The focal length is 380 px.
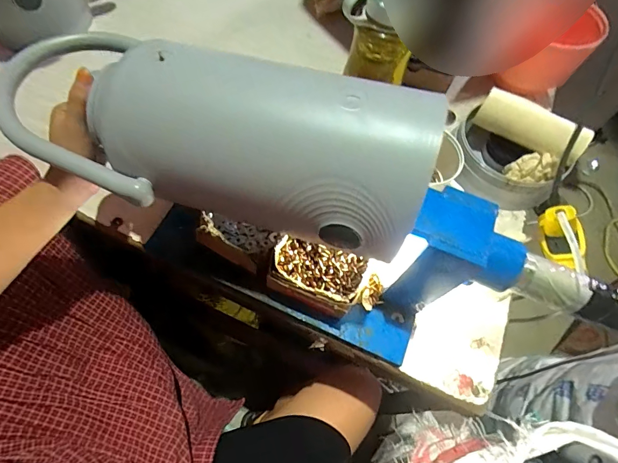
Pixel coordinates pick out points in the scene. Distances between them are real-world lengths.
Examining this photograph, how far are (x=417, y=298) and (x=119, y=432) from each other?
0.423 meters

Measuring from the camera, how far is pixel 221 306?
97.7 cm

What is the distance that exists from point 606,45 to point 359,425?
46.53 inches

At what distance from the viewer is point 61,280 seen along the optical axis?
48.7cm

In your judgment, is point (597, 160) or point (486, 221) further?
point (597, 160)

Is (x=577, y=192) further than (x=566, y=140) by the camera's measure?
Yes

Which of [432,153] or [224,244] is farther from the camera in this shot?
[224,244]

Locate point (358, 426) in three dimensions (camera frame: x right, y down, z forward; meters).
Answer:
(0.073, 0.294, 0.572)

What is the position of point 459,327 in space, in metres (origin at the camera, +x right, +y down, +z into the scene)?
(0.190, 0.123, 0.494)

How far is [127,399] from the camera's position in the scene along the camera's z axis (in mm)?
509

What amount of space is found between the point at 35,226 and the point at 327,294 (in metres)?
0.321

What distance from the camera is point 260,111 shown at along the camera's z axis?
1.113 feet

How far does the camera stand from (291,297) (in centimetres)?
47.0

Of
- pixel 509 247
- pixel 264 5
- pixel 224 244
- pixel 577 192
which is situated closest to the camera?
pixel 509 247

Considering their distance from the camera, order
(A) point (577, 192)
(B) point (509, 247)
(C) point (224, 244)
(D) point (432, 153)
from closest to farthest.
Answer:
(D) point (432, 153) < (B) point (509, 247) < (C) point (224, 244) < (A) point (577, 192)

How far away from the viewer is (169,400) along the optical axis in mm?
532

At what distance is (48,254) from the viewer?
47.2cm

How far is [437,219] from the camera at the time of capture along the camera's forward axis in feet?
1.153

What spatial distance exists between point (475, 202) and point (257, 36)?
2.256ft

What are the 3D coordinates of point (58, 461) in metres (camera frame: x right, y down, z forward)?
(-0.269, 0.247, 0.385)

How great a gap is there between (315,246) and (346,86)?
21.1 centimetres

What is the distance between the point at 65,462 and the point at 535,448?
524 millimetres

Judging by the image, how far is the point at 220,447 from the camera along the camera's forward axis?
1.744 feet
